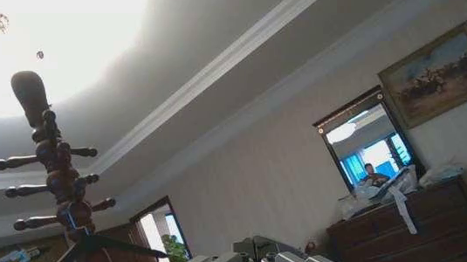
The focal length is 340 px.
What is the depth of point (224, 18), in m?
2.55
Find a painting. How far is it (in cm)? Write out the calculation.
Location: (453, 68)
Opposite edges: (422, 47), (456, 105)
Apparent span = √((456 - 422)² + (105 - 47)²) = 67 px
True span ≈ 60.4 cm
Distance = focal length · true span / apparent span = 340 · 60.4 / 67 = 306.5 cm
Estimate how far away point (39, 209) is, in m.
4.31
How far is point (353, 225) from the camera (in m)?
3.04
